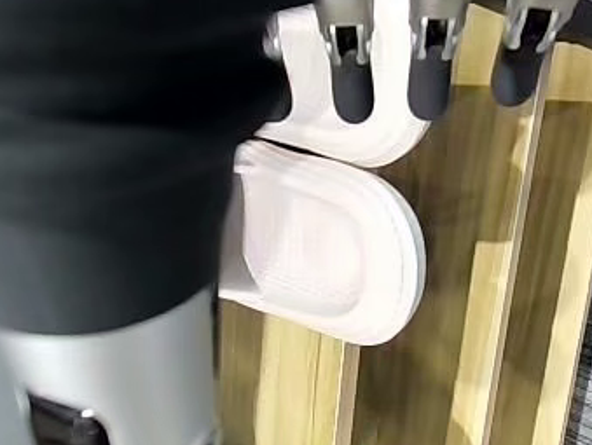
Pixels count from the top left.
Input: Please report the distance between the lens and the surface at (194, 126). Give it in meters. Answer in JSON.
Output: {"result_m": 0.059}
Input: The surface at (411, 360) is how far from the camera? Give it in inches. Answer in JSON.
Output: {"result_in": 19.9}
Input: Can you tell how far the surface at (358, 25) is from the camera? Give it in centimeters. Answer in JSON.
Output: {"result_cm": 14.8}
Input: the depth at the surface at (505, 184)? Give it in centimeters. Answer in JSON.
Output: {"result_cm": 42.4}
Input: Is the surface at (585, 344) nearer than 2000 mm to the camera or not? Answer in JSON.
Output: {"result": true}
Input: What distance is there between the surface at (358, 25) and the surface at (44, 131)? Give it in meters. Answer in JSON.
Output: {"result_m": 0.115}
